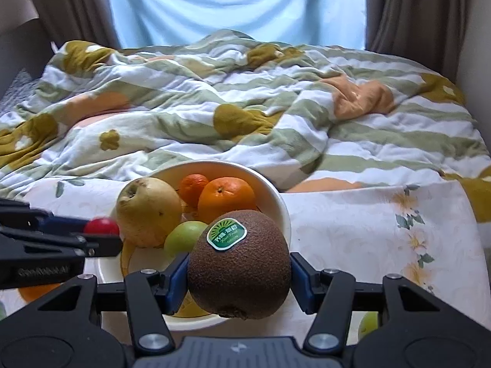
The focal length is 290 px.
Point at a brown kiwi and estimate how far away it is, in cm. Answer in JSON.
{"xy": [245, 280], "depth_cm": 11.0}
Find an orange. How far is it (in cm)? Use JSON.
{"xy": [224, 195], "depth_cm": 27.5}
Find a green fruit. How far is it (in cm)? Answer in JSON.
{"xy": [180, 240], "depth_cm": 24.2}
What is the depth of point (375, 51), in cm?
110.8
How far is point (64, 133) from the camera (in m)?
0.86
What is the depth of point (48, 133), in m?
0.85
